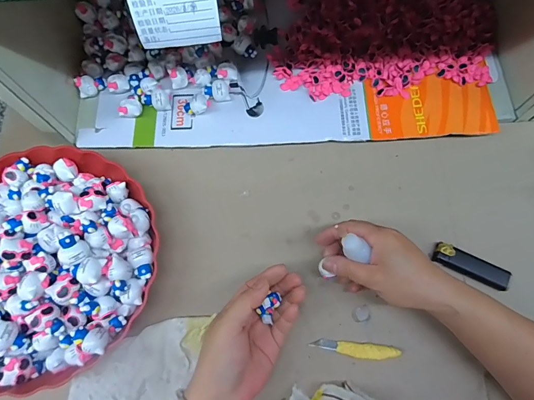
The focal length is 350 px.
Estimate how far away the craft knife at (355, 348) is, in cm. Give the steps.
Opposite edges: (309, 345), (402, 354)
Physical span parallel to the image plane ≈ 9.6 cm
Span in the image = √((402 − 309)² + (354 − 345)²) = 93 px
Distance from the camera = focal length × physical span ÷ span in the image = 350 × 9.6 ÷ 93 = 36.1 cm
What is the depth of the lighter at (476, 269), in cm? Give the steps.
Opposite edges: (433, 248), (508, 284)
Physical span parallel to the image plane ≈ 9.2 cm
Span in the image = √((508 − 433)² + (284 − 248)²) = 83 px
Distance from the camera = focal length × physical span ÷ span in the image = 350 × 9.2 ÷ 83 = 38.8 cm
